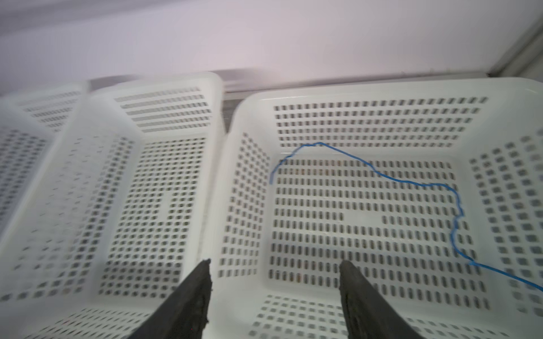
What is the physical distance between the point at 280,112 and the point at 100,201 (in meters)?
0.34

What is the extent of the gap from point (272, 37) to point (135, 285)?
43.2 centimetres

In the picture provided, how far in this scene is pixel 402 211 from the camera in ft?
0.85

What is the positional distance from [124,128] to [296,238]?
37.7 cm

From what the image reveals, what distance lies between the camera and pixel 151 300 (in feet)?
0.90

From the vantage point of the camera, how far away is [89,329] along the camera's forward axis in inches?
8.96

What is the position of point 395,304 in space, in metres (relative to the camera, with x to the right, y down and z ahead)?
(0.142, 0.155, 0.223)

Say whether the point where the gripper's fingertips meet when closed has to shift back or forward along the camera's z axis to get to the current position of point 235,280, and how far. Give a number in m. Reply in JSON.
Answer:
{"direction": "forward", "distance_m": 0.114}

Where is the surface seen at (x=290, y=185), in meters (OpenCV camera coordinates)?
(0.027, 0.033, 0.302)

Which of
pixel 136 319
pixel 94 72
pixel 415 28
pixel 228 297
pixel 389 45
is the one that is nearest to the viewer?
pixel 228 297

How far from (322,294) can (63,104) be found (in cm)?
57.1

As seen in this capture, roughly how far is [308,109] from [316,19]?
15.0 centimetres

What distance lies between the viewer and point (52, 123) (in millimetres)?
426

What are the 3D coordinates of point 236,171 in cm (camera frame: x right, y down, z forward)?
(-4.6, 1.0, 23.4)

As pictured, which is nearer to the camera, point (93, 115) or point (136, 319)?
point (136, 319)

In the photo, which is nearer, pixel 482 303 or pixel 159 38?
pixel 482 303

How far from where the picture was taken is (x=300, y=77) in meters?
0.39

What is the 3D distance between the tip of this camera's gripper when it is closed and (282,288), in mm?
187

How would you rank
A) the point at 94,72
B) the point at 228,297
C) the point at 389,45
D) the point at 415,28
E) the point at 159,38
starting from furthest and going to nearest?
1. the point at 94,72
2. the point at 159,38
3. the point at 389,45
4. the point at 415,28
5. the point at 228,297

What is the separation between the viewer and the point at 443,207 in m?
0.25

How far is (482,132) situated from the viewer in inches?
9.36

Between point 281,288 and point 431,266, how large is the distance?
18.7 centimetres

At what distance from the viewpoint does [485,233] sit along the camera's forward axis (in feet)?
0.75

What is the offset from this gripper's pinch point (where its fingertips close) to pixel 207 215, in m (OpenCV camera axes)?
(-0.071, 0.003, 0.112)

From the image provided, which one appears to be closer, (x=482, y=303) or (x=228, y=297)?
(x=228, y=297)

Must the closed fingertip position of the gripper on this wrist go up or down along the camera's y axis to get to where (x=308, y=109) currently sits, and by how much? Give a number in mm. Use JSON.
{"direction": "up", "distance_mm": 118}

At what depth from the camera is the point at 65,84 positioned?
1.166 feet
